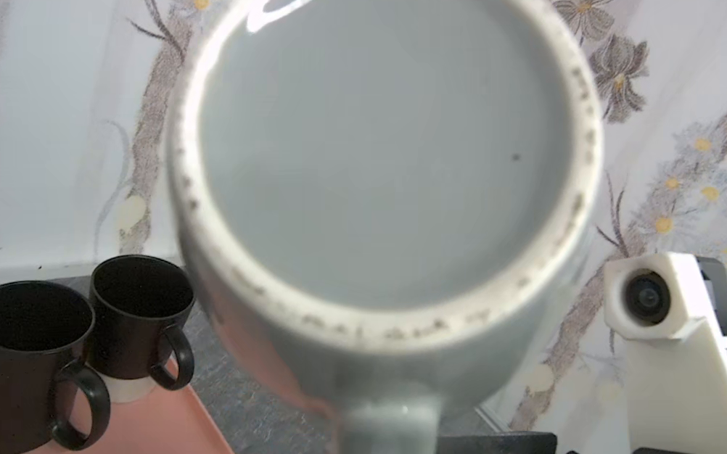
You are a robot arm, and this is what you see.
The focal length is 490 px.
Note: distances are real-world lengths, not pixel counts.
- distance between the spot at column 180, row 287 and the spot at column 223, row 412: 128 mm.
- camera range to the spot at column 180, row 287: 482 mm.
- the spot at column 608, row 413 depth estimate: 646 mm.
